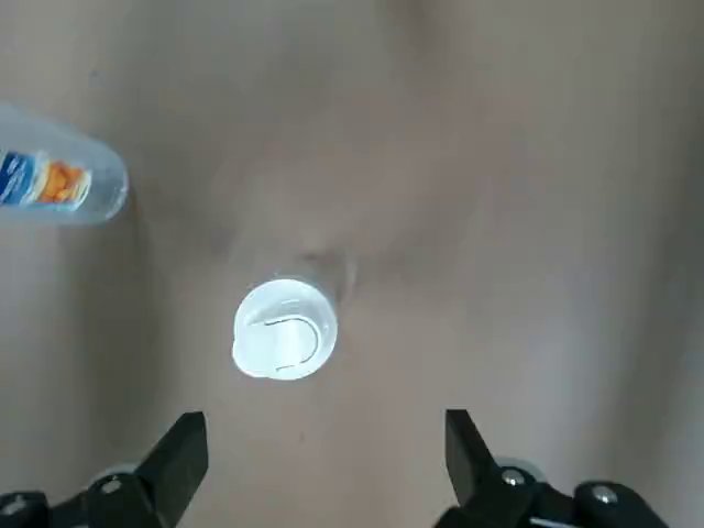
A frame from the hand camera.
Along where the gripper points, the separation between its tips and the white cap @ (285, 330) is 6.4 centimeters.
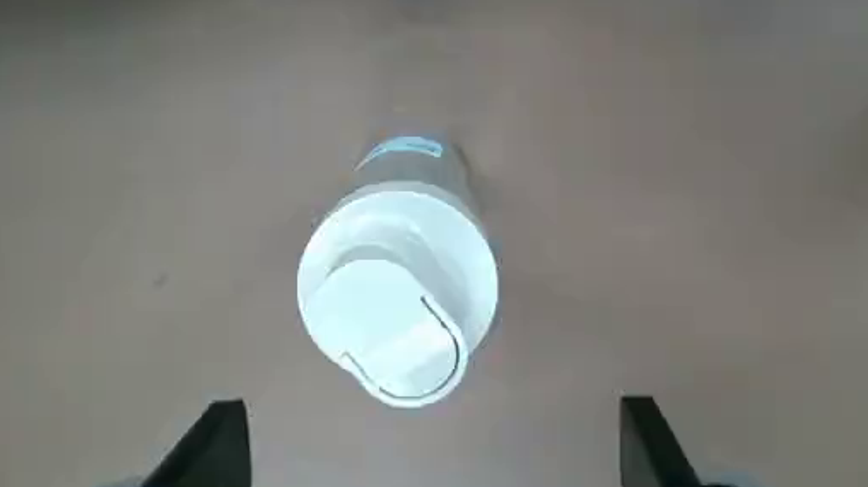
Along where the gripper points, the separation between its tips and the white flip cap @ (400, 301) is 1.2 centimeters.
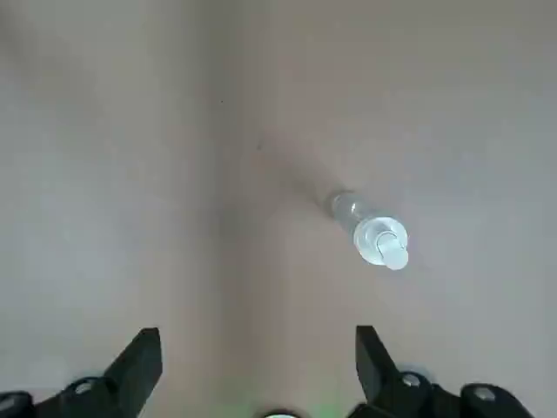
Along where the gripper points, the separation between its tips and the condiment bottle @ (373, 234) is 23.9 centimeters.
